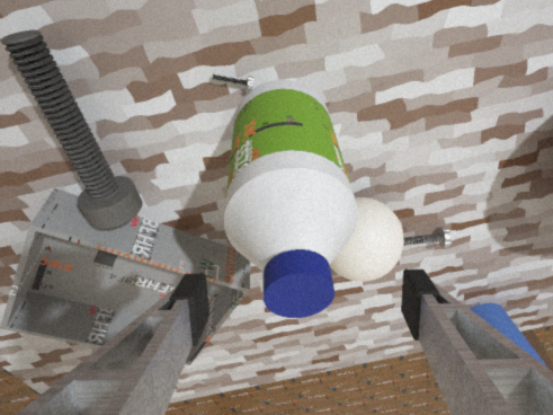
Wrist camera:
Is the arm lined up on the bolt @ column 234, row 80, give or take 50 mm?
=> No.
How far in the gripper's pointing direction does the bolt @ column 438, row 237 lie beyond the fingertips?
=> Estimated 194 mm.
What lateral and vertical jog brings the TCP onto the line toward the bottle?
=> Correction is 7 mm left and 30 mm up.
